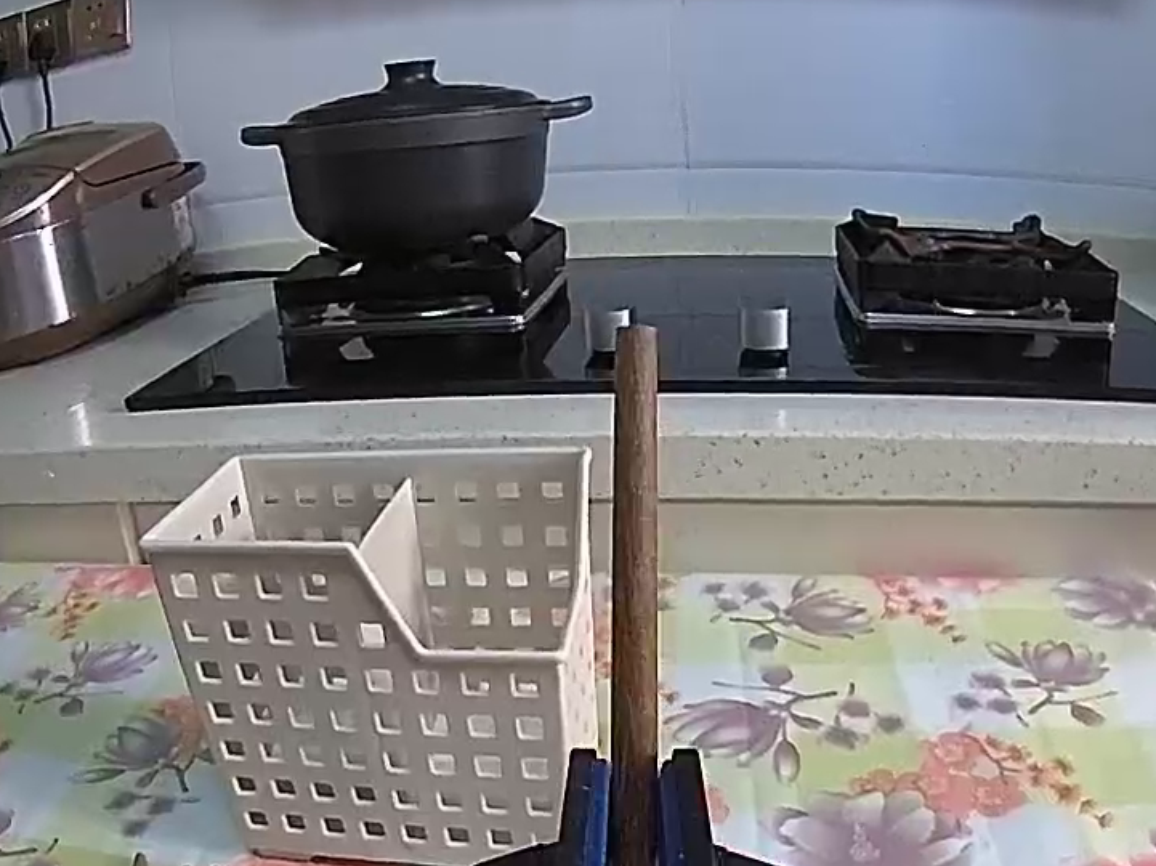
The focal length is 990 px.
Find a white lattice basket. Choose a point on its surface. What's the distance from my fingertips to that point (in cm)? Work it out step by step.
Where the fingertips would meet: pixel (634, 814), depth ≈ 12.9 cm
White lattice basket: pixel (383, 629), depth ≈ 31.6 cm
Forward = object depth − fingertip depth = 31.6 − 12.9 = 18.7 cm
Right of the fingertips ≈ -8.0 cm
Down from the fingertips ≈ -0.8 cm
Distance = √(forward² + right² + down²) = √(18.7² + (-8.0)² + (-0.8)²) = 20.4 cm
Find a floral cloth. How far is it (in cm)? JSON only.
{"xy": [1017, 788], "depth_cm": 39.7}
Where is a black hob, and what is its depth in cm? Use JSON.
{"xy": [687, 295], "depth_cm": 82.2}
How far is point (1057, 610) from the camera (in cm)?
53.0
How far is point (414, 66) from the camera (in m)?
0.75
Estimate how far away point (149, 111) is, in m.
1.04
